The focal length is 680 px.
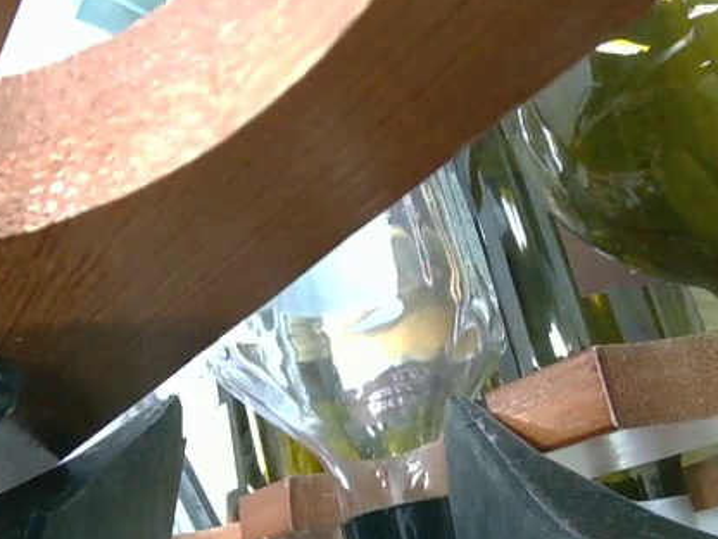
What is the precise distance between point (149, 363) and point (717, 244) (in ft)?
0.257

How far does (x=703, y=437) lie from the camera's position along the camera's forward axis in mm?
126

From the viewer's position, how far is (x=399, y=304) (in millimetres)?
150

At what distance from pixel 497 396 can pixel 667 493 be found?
118 millimetres

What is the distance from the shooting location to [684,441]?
0.127 m

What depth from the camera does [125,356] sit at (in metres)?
0.069

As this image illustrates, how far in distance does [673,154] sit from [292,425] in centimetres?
9.9

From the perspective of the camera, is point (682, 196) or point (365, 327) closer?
point (682, 196)

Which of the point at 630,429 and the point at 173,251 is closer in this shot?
the point at 173,251

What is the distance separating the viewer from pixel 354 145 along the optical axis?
45mm

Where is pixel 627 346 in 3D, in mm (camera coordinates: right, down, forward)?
(47, 14, 118)

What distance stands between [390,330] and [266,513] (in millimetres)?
70

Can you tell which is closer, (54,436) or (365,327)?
(54,436)

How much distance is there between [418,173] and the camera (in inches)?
1.94

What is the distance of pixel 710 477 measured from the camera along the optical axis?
0.210 meters

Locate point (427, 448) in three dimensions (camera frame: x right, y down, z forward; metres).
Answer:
(0.015, 0.039, 0.146)

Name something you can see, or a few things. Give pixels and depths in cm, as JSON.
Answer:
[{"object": "green bottle", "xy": [713, 133], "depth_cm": 9.4}]

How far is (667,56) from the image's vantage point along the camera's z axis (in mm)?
96
